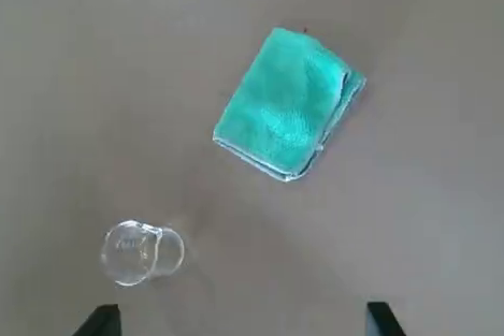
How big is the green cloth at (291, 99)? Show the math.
Actual span ≈ 14.6 cm
Opposite edges: (253, 163), (324, 47)
Apparent span = √((324 - 253)² + (163 - 47)²) = 136 px
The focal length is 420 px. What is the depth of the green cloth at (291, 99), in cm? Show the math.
Distance from the camera = focal length · actual span / apparent span = 420 · 14.6 / 136 = 45.1 cm
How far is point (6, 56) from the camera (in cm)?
55.7
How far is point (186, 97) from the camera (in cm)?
48.9
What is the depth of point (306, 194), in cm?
43.9
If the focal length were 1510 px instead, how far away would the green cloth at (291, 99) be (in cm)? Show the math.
Distance from the camera = focal length · actual span / apparent span = 1510 · 14.6 / 136 = 162.1 cm
